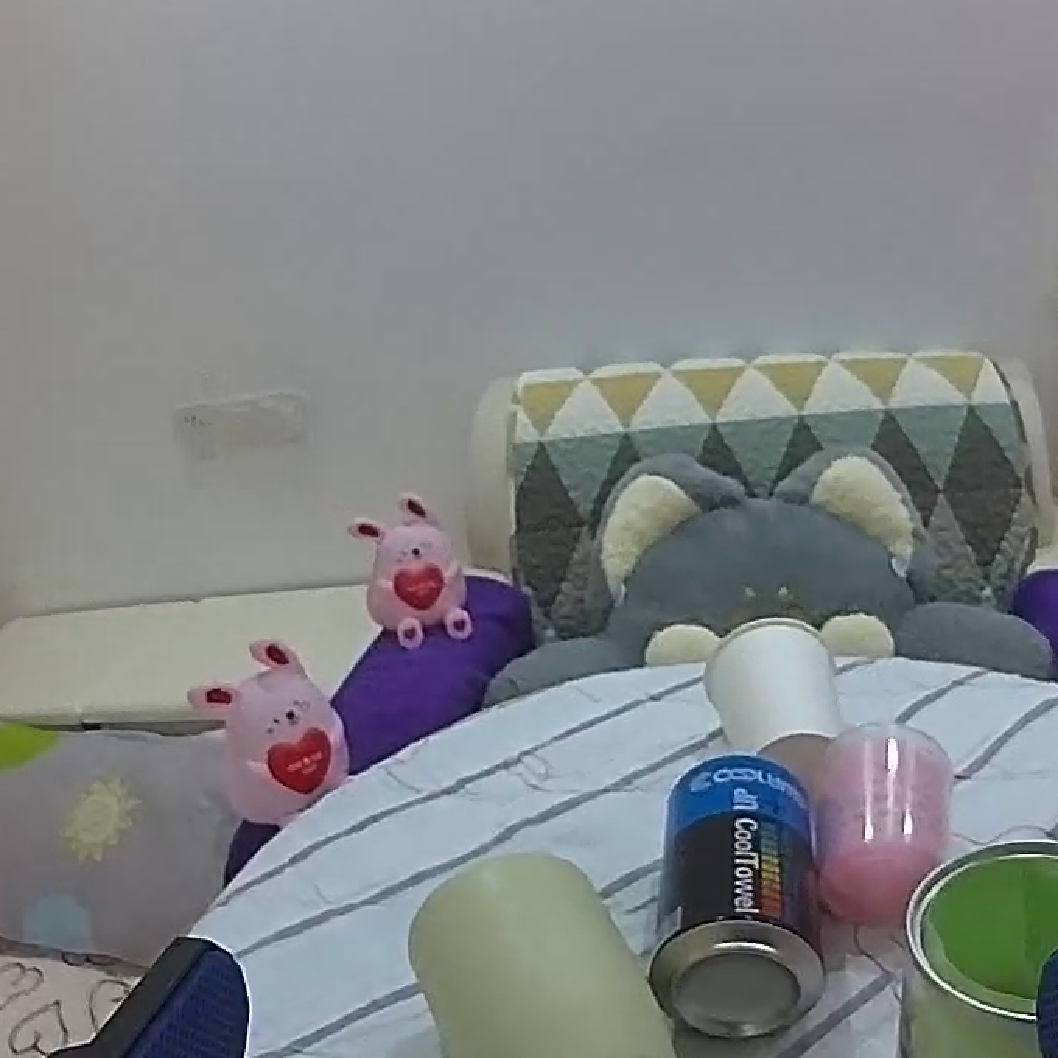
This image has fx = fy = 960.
Query: If you swept your gaze across the photo from one side edge to the other, which edge, left or right, should you start from to reach the white paper cup at (774, 680) as early as possible?
1: left 2: right
Result: 2: right
Query: In Hebrew reading order, which of the pale green cylinder at (557, 1040) or the white paper cup at (774, 680) would be read first?
1: the white paper cup 2: the pale green cylinder
Result: 1: the white paper cup
Query: If x runs from the photo's left edge rightward, is the pale green cylinder at (557, 1040)'s x minus the pink cup at (876, 800)'s x positive?
1: no 2: yes
Result: 1: no
Query: Would the pale green cylinder at (557, 1040) take up more of the picture if it were relocated to the white paper cup at (774, 680)'s position?
1: yes 2: no
Result: 2: no
